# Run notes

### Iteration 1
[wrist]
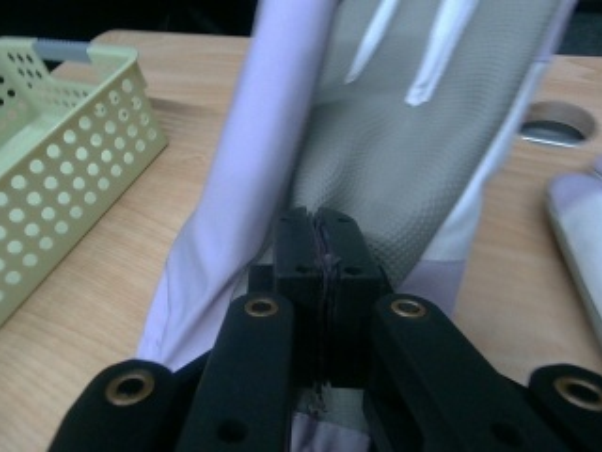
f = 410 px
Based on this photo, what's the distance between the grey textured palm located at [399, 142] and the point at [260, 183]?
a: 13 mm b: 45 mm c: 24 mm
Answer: b
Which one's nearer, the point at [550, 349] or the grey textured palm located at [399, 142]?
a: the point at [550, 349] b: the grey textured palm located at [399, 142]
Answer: b
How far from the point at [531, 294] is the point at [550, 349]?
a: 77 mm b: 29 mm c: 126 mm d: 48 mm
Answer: b
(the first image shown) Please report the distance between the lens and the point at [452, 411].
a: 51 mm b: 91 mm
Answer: a
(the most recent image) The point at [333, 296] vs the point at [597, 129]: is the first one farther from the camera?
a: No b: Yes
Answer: a

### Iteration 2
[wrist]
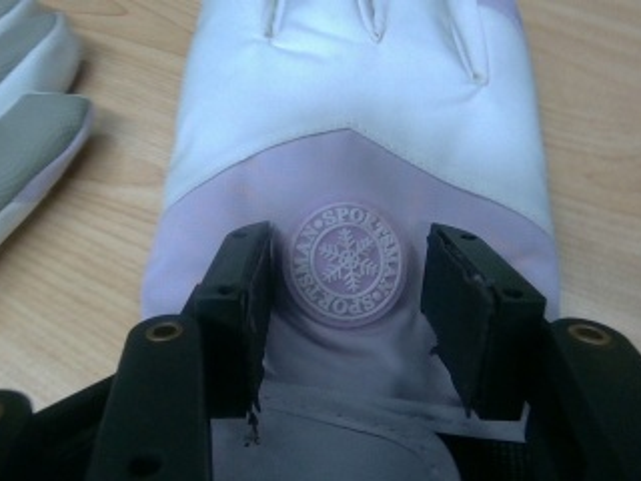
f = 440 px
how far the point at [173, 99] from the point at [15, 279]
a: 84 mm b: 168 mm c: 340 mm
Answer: a
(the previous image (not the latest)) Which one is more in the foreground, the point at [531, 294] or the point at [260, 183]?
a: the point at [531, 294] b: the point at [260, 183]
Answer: b

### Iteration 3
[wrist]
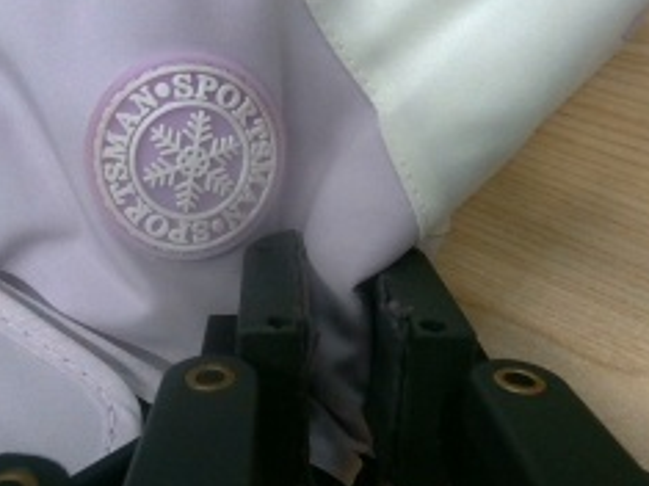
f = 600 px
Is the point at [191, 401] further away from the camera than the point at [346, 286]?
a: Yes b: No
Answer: b
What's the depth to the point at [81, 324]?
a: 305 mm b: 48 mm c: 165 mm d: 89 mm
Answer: d

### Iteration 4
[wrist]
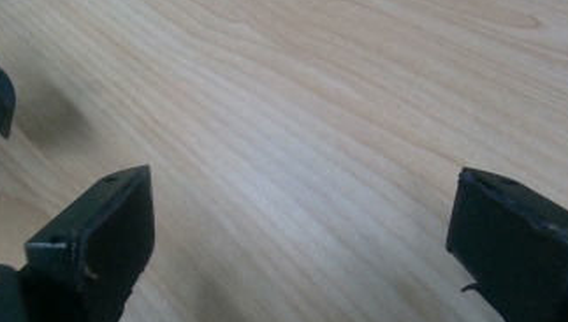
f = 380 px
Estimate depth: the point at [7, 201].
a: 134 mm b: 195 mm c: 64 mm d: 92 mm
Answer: a
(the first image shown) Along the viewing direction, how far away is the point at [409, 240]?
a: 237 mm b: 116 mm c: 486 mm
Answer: b
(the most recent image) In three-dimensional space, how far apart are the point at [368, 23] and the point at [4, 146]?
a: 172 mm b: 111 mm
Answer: a
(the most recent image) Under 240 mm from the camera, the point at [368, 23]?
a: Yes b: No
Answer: a
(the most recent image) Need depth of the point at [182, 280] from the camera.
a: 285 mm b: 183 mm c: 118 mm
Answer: c
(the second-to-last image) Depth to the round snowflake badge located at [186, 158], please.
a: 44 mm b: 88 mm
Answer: b
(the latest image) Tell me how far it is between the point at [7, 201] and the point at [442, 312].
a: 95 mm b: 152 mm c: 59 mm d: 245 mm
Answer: b
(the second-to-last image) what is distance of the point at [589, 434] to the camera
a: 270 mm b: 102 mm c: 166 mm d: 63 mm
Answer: d
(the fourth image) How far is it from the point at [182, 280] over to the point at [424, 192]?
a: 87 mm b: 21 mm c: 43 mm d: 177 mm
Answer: a
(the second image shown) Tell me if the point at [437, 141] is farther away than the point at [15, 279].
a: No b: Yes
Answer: a
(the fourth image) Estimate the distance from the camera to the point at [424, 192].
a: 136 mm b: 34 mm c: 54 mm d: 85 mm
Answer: a
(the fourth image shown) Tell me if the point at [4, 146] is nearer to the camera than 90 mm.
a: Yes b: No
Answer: b
